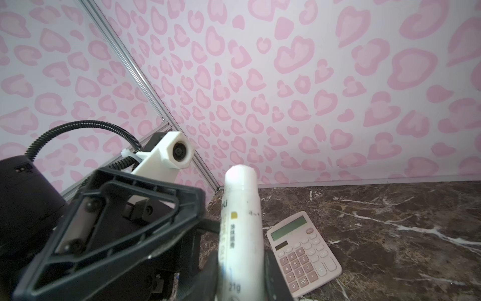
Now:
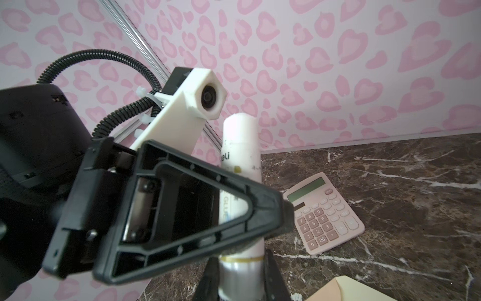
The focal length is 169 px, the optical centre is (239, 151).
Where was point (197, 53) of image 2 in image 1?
[193, 93]
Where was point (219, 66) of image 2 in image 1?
[213, 106]
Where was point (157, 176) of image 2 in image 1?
moved
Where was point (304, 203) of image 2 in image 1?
[286, 242]
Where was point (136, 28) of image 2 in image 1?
[139, 68]
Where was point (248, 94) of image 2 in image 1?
[237, 133]
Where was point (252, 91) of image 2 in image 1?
[241, 130]
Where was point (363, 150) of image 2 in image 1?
[340, 191]
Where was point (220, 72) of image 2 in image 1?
[213, 111]
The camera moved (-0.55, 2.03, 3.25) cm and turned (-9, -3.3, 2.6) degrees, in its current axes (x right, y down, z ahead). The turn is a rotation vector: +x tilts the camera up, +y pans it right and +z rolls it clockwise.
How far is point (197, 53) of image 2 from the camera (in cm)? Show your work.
Match in image 1: (193, 93)
Lens distortion: small, but non-square pixels can throw off triangulation
Depth by eye ≈ 59.8 cm
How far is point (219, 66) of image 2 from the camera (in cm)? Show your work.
Match in image 1: (213, 106)
Lens distortion: small, but non-square pixels can throw off triangulation
Depth by eye ≈ 58.5 cm
